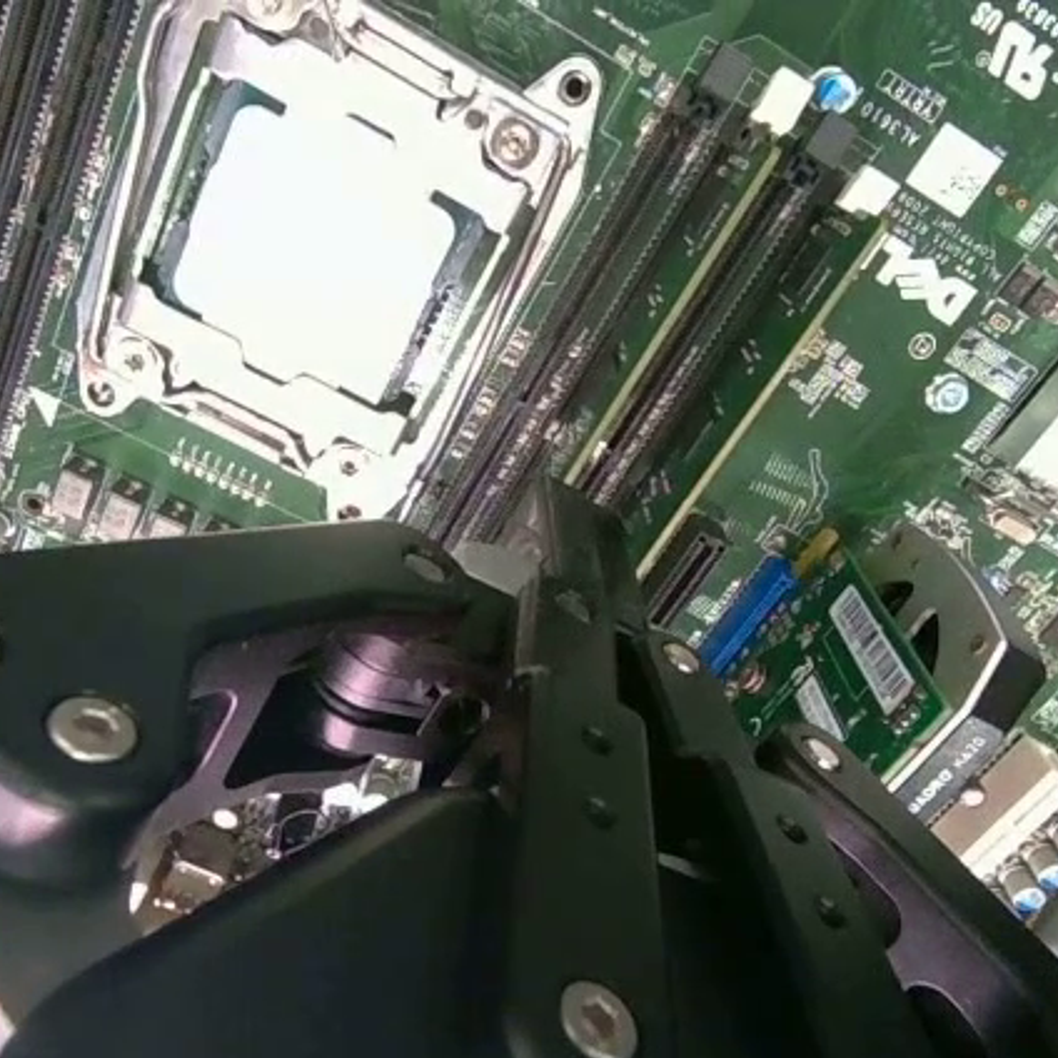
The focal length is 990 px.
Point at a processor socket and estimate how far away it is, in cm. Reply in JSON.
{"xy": [348, 210], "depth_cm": 17.7}
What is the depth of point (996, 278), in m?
0.185
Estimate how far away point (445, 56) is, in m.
0.167
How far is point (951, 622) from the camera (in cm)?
16.1
